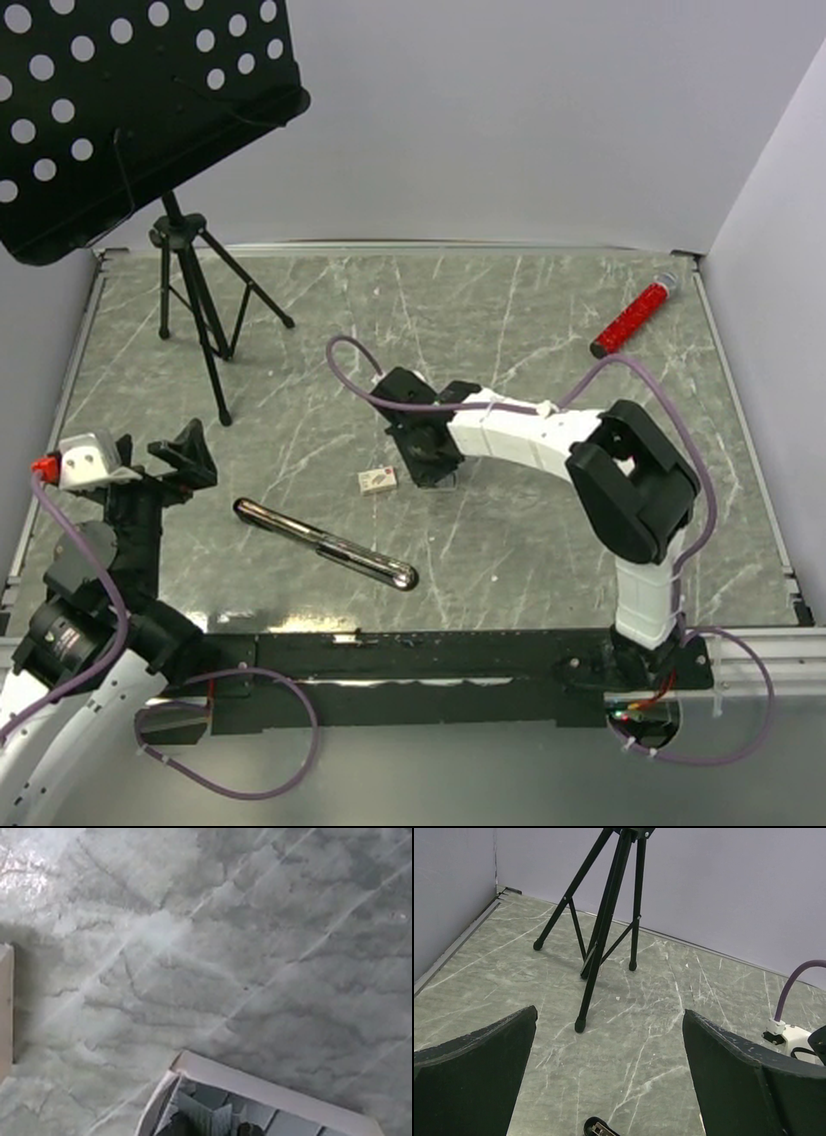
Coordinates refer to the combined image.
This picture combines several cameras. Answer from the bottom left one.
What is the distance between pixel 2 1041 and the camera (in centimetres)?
13.8

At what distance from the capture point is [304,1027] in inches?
5.85

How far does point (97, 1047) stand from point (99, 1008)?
0.01m

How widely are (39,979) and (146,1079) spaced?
0.04 meters

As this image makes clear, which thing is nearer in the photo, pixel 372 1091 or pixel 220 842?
pixel 220 842

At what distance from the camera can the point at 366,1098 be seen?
0.513ft

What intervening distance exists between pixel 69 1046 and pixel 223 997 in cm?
3.9

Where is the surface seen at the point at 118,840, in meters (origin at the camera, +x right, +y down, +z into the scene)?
(-0.018, -0.028, 0.132)

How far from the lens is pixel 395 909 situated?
138mm

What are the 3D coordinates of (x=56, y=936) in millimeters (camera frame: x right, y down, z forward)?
(-32, -9, 139)

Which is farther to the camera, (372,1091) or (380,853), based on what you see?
(372,1091)

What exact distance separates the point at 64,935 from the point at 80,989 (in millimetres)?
13

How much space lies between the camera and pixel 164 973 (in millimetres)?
143

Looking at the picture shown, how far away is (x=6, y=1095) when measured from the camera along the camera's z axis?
0.508 ft

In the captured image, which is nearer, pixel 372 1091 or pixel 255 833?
pixel 255 833

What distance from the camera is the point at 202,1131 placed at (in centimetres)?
14.5

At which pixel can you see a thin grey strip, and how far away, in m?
(209,1115), 0.144 m

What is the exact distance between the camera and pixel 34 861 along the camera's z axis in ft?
0.44
